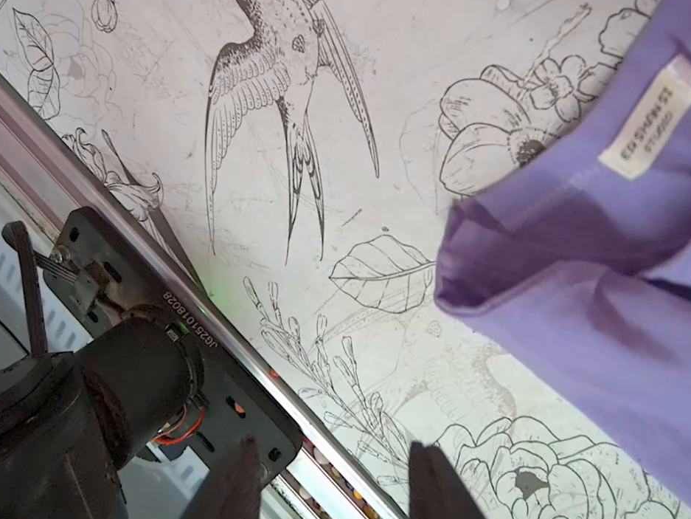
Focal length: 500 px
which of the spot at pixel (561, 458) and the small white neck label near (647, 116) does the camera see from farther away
the spot at pixel (561, 458)
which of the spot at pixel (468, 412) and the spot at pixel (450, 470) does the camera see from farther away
the spot at pixel (468, 412)
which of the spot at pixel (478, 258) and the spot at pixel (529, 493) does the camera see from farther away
the spot at pixel (529, 493)
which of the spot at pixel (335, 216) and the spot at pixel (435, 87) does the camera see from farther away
the spot at pixel (335, 216)
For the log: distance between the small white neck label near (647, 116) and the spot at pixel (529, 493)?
183mm
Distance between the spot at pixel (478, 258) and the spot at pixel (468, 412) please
82mm
